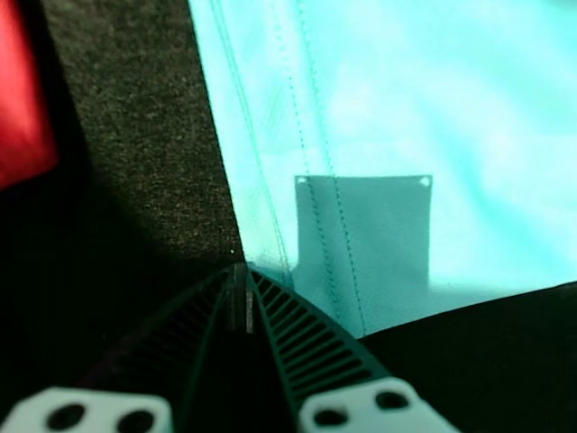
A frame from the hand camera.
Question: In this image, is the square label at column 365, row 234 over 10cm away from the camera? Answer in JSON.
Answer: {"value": true}

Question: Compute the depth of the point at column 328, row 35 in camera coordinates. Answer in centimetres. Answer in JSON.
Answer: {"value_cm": 12.2}

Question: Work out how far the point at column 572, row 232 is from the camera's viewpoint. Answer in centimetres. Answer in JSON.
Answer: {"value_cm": 13.6}

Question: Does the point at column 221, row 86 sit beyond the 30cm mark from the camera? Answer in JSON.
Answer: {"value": false}

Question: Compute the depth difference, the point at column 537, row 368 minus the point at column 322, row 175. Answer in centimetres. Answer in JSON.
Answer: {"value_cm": 3.3}

